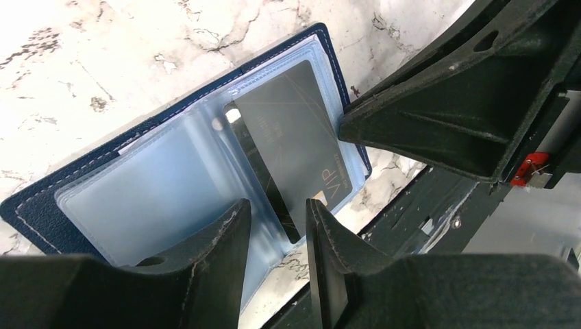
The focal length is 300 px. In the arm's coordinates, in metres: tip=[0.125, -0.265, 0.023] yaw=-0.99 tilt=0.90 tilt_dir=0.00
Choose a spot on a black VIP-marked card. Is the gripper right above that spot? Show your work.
Black VIP-marked card: at (277, 116)
Where the gripper would land: (268, 201)
Offset right in the image ≈ 0.005 m
Offset up in the image ≈ 0.044 m
Image right, in the arm's axes = (cos(yaw), sin(yaw)) = (cos(-0.99), sin(-0.99)) = (0.549, -0.836)
Image up, in the arm's axes = (-sin(yaw), cos(yaw)) = (0.836, 0.549)
Move = offset right · image right + offset up · image up = 0.005 · (0.549, -0.836) + 0.044 · (0.836, 0.549) = (0.040, 0.020) m
Target = tip + move = (0.125, -0.265) + (0.040, 0.020) = (0.165, -0.245) m
Distance to move = √(0.040² + 0.020²) = 0.045 m
Lined up (within 0.02 m)? 0.045 ≥ 0.02, so no
